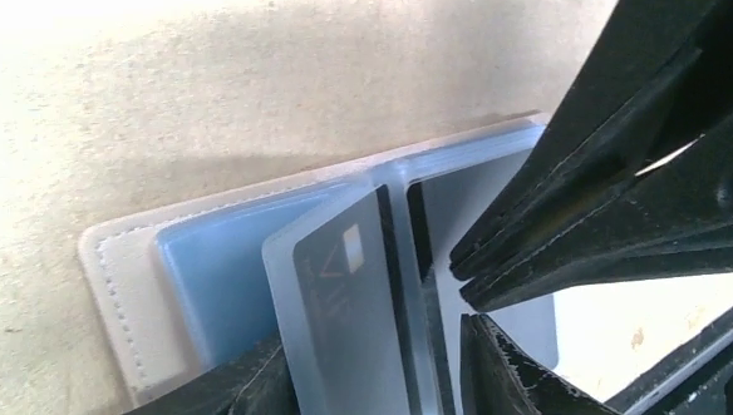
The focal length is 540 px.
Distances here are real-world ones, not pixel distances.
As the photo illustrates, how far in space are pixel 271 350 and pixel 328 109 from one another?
72mm

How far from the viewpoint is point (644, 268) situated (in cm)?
13.4

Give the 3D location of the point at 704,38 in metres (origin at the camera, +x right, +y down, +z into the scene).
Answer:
(0.057, -0.029, 0.086)

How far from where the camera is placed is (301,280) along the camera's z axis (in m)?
0.116

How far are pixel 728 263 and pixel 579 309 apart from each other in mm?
107

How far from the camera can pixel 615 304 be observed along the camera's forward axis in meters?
0.247

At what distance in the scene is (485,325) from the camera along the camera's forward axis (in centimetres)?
12.2

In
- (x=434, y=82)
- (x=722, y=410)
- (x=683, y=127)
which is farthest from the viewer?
(x=722, y=410)

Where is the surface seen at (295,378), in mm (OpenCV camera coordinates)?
(-14, 35, 110)

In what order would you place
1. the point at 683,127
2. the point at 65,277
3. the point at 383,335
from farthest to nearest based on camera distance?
the point at 383,335
the point at 65,277
the point at 683,127

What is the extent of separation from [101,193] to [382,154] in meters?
0.075

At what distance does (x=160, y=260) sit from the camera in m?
0.134

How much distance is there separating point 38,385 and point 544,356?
0.548 feet

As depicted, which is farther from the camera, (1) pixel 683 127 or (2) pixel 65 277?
(2) pixel 65 277

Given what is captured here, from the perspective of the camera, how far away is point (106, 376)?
0.131 metres

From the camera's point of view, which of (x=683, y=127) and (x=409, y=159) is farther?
(x=409, y=159)

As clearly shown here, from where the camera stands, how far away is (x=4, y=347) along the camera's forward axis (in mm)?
120

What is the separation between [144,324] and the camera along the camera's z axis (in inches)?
5.29

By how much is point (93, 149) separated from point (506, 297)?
0.102 meters

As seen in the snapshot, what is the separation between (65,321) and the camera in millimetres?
126

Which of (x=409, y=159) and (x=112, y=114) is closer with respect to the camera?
(x=112, y=114)

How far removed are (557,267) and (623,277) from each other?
0.111 feet

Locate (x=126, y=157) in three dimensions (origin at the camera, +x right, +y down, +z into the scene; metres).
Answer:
(-0.054, -0.011, 0.128)
